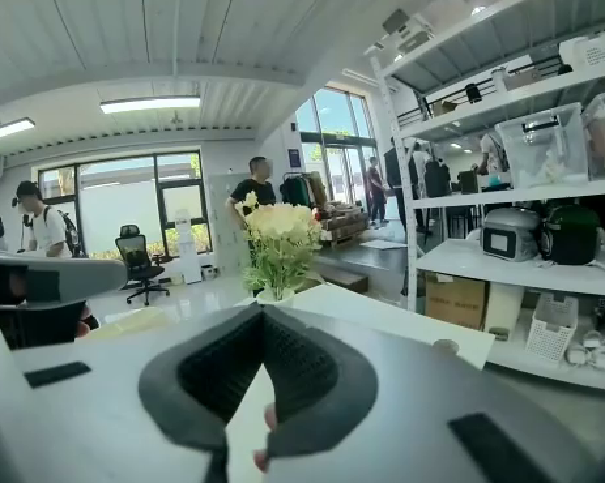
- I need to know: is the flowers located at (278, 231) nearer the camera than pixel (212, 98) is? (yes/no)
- yes
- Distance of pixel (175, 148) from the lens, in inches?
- I'd estimate 117.7 inches.
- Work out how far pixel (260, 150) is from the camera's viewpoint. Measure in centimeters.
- The camera is 382.9 centimeters from pixel (260, 150).
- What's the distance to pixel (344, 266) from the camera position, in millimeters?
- About 2578 millimeters from the camera.
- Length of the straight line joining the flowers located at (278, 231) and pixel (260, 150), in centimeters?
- It's about 410.8 centimeters.
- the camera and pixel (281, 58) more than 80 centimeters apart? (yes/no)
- yes
